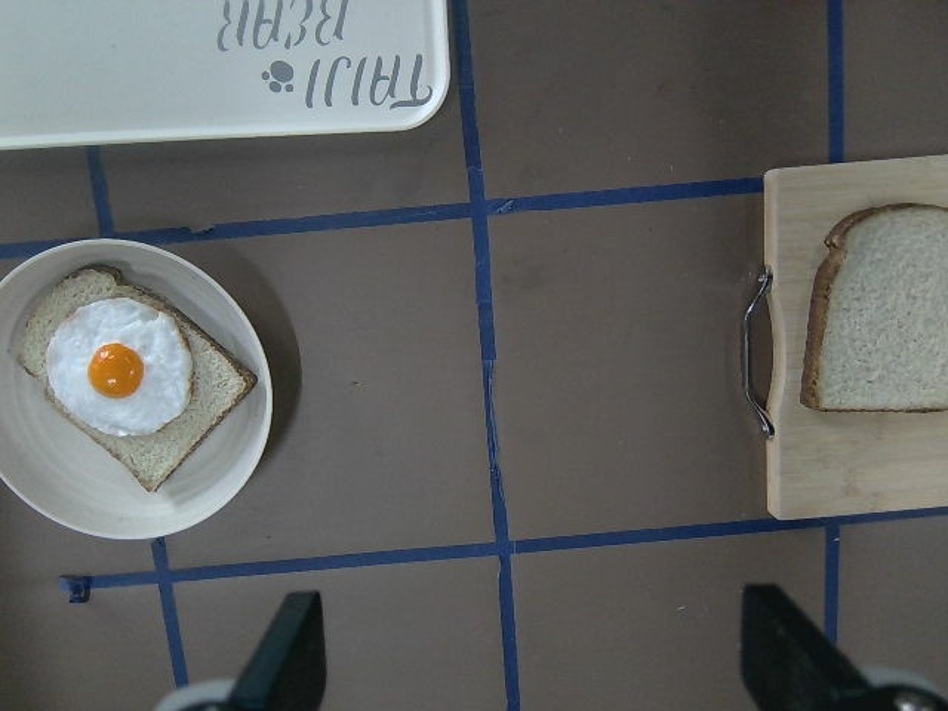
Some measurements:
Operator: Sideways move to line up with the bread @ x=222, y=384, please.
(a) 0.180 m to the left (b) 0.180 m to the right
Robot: a
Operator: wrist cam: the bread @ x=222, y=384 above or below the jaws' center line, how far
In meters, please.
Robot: 0.006 m up
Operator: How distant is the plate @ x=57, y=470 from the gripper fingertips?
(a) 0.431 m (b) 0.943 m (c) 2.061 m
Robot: a
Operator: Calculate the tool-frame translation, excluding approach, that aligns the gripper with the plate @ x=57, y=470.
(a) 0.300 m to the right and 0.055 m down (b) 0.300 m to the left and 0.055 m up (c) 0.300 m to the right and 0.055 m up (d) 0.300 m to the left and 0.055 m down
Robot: d
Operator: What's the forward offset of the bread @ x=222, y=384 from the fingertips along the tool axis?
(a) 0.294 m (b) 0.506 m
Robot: a
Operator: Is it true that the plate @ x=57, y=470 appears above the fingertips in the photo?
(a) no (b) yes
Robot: b
